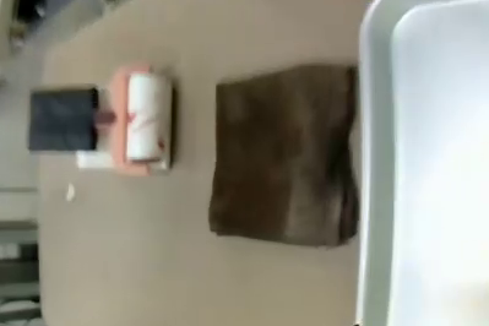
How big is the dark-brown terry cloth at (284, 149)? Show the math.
Real span ≈ 16.0 cm
Edge pixels: (284, 70), (284, 242)
Span in the image = 242 - 70 = 172 px
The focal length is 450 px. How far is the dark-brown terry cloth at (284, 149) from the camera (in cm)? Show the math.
Depth = focal length * real span / span in the image = 450 * 16.0 / 172 = 41.9 cm
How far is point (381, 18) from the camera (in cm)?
31.5
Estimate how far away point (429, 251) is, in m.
0.307
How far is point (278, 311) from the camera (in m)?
0.425
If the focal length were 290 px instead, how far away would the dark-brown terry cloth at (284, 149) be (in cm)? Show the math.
Depth = focal length * real span / span in the image = 290 * 16.0 / 172 = 27.0 cm
